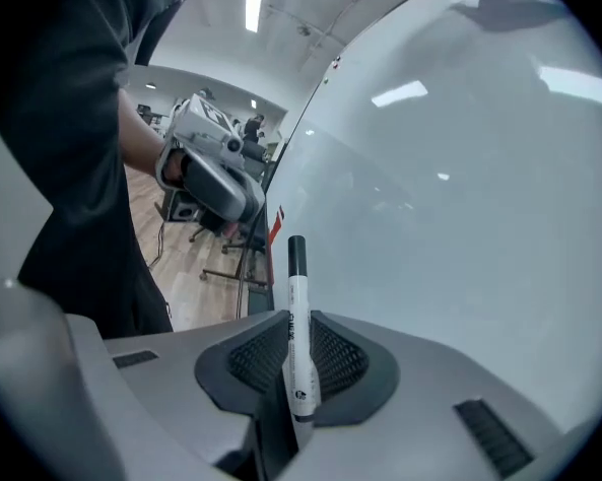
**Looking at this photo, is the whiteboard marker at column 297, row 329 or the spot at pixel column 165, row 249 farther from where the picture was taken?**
the spot at pixel column 165, row 249

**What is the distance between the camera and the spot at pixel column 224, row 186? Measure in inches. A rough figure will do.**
4in

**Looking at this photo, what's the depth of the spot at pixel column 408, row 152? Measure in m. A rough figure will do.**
0.11m

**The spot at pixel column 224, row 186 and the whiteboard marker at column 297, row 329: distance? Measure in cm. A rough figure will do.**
13cm

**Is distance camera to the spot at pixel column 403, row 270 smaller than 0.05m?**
no

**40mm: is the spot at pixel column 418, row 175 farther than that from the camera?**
yes

